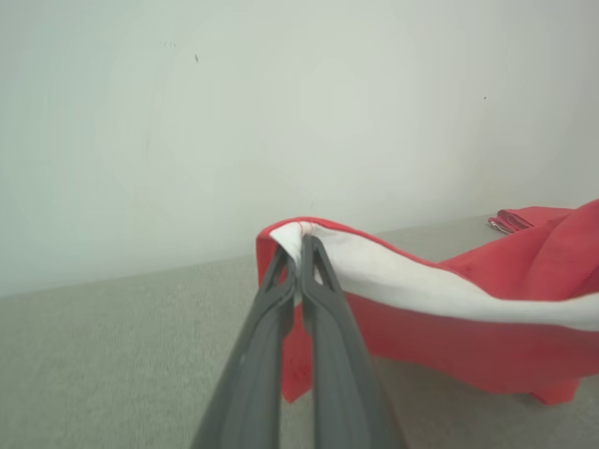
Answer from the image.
<question>Farther one, the point at (590,51) or the point at (347,72)?</question>
<answer>point at (590,51)</answer>
<question>Farther one, the point at (360,47) or the point at (443,426)?</question>
<answer>point at (360,47)</answer>
<question>Farther one, the point at (258,116) or the point at (348,158)?</question>
<answer>point at (348,158)</answer>
<question>How far off is the point at (443,426) from the point at (590,51) in mm?</question>
<answer>958</answer>
<question>Is it more than 700 mm from the camera to the point at (153,128)?</question>
<answer>Nope.</answer>
<question>Using depth, how far is the point at (360,47) from the point at (153,128) in mm?</question>
<answer>364</answer>
<question>Estimate the distance that separates the point at (348,158) and the point at (347,72). (Unit: mm)</question>
<answer>149</answer>
